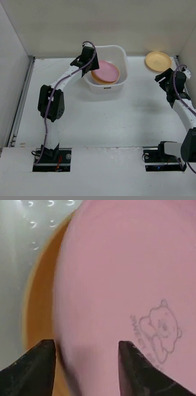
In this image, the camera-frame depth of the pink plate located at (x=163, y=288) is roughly 8.9 inches.
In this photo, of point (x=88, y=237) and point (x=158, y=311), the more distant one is point (x=158, y=311).
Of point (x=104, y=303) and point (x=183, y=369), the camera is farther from point (x=183, y=369).
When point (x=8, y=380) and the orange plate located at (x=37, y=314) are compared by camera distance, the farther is the orange plate located at (x=37, y=314).
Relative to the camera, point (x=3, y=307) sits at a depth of 11.0 inches.
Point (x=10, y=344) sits 11.1 inches from the camera.
